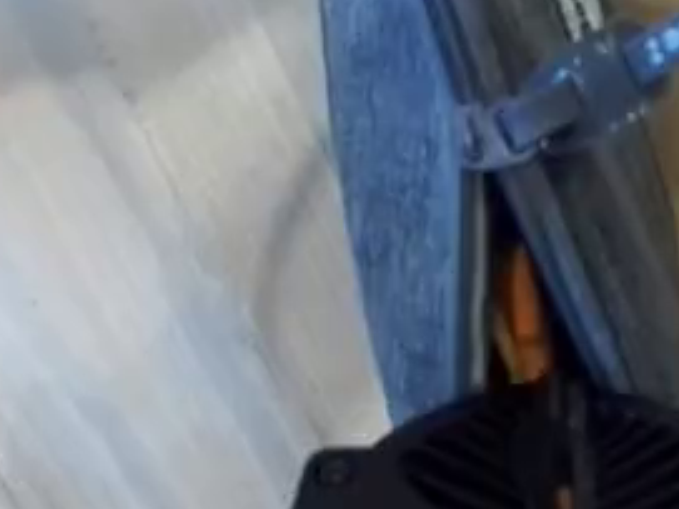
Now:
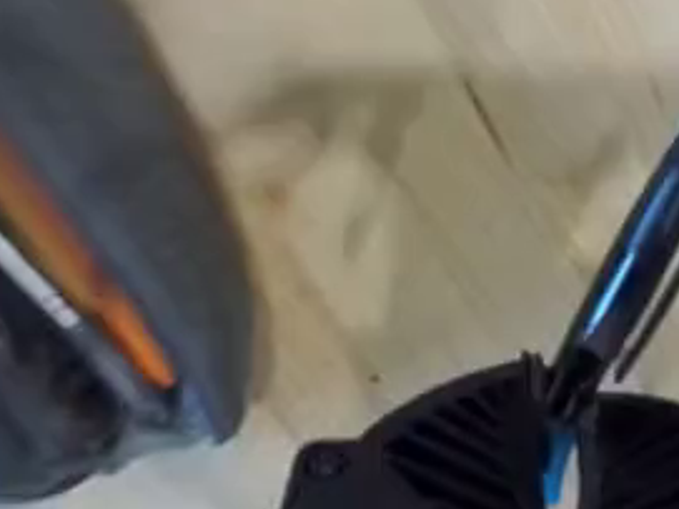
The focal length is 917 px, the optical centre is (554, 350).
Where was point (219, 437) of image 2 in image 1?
out of view
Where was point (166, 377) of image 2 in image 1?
out of view
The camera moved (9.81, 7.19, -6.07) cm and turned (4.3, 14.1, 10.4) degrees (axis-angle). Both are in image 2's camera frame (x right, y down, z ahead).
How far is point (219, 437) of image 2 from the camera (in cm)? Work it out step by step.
Match in image 1: out of view, so can't triangulate
Estimated depth: about 31.8 cm
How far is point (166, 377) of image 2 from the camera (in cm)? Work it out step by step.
Match in image 1: out of view, so can't triangulate
Estimated depth: about 32.8 cm
